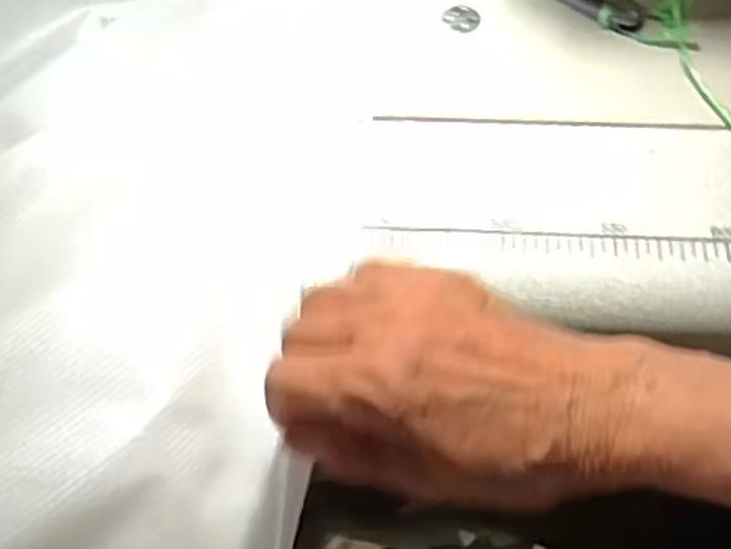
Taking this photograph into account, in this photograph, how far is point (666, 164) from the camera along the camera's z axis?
14.93 inches

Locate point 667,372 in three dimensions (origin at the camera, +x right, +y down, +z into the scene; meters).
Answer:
(0.102, 0.033, 0.269)

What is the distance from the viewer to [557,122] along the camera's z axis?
1.354 ft

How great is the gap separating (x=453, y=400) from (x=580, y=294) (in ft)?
0.38

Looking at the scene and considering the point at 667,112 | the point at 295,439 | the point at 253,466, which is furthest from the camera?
the point at 667,112

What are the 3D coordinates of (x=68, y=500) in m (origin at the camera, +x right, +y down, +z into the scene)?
(-0.106, 0.082, 0.306)

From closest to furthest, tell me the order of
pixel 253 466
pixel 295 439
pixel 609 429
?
pixel 609 429
pixel 295 439
pixel 253 466

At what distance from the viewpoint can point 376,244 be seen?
0.37m

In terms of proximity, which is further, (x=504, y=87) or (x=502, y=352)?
(x=504, y=87)

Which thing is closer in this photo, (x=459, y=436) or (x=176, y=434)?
(x=459, y=436)

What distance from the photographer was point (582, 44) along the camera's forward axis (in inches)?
16.70

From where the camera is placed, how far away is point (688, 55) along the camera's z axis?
40.6cm

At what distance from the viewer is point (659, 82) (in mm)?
403

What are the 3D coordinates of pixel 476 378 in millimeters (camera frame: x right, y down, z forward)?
(37, 34, 268)

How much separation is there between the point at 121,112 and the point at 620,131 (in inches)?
9.39

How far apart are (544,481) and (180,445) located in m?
0.14

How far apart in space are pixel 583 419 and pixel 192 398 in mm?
155

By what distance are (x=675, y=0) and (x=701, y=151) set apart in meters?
0.09

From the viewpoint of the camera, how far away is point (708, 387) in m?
0.26

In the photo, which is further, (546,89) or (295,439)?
(546,89)

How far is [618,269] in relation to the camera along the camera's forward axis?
0.35m

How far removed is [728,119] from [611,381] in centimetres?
18.4

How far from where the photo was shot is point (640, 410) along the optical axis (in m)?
0.26
